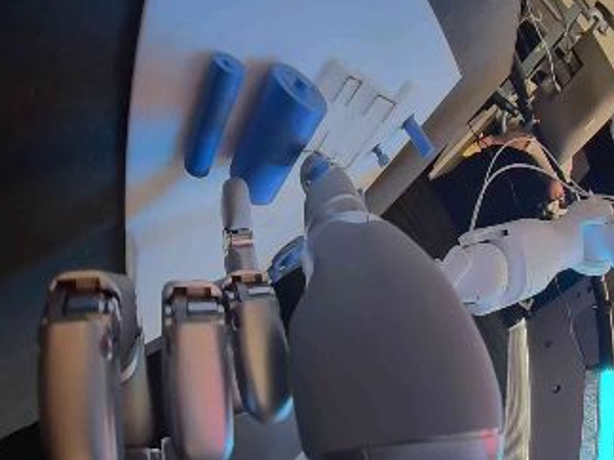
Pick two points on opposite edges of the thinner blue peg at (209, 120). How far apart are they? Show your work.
Real span ~ 4.8 cm
Edge pixels: (192, 173), (231, 57)
Apparent span = sqrt((231 - 192)**2 + (173 - 57)**2) = 122 px
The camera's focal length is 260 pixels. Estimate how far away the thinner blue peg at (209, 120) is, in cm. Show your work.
Distance from the camera = focal length * real span / apparent span = 260 * 4.8 / 122 = 10.2 cm
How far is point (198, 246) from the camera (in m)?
0.209
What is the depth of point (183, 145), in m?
0.119
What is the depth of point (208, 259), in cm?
23.9
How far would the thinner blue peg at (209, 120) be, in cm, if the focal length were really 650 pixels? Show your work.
Distance from the camera = focal length * real span / apparent span = 650 * 4.8 / 122 = 25.6 cm
